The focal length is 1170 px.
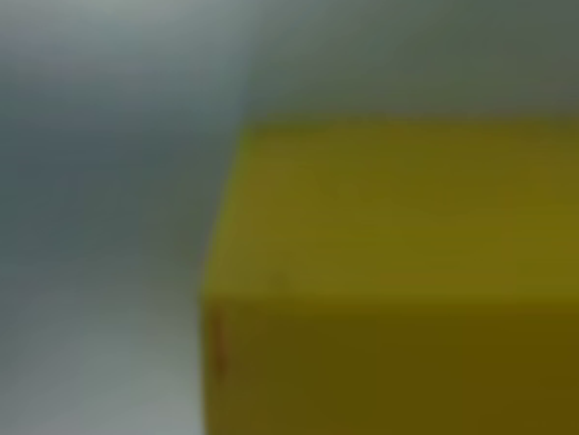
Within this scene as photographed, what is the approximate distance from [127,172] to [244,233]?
2.5 centimetres

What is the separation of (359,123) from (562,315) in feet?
0.13

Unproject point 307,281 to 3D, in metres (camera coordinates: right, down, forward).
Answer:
(0.002, 0.006, 0.107)

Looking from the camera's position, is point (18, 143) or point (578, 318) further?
point (18, 143)

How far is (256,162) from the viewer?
0.419 ft

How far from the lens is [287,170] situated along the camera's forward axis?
0.414 feet

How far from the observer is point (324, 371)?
0.11 m

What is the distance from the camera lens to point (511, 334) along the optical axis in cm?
10.4

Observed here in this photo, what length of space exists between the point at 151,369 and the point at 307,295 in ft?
0.14

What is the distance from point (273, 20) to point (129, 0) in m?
0.02

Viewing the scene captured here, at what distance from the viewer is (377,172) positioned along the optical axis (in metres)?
0.12

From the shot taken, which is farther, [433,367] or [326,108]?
[326,108]

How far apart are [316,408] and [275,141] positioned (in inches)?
1.43

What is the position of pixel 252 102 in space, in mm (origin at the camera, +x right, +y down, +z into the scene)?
(-4, -13, 130)

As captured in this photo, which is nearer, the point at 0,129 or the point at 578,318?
the point at 578,318

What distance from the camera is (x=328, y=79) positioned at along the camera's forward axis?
0.13 meters

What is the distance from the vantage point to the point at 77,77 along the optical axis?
130 millimetres

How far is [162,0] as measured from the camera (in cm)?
12.6

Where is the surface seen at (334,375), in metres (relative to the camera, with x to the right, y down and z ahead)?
(0.004, 0.014, 0.106)

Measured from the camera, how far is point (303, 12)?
12.6 cm
